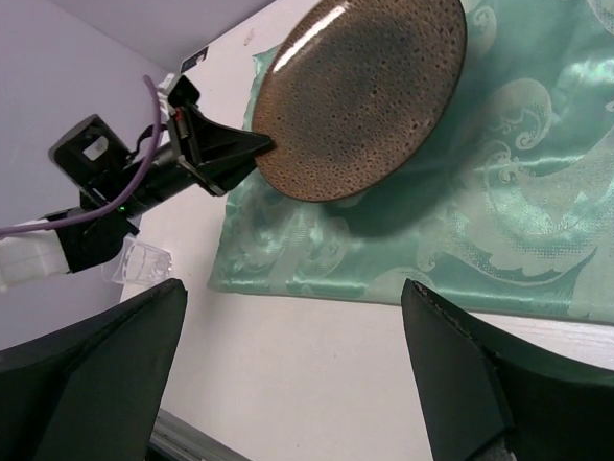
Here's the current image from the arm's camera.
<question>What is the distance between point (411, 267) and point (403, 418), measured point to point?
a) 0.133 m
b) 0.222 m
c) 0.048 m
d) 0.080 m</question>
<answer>a)</answer>
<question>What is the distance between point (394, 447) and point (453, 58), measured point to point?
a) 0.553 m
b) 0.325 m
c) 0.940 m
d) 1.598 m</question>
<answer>b)</answer>
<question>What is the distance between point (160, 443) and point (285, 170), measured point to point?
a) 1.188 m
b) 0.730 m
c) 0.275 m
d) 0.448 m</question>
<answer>d)</answer>
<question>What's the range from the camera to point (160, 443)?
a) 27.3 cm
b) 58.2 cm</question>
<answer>b)</answer>
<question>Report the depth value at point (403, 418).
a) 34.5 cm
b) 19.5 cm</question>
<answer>a)</answer>
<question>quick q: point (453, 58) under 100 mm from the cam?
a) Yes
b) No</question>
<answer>b)</answer>
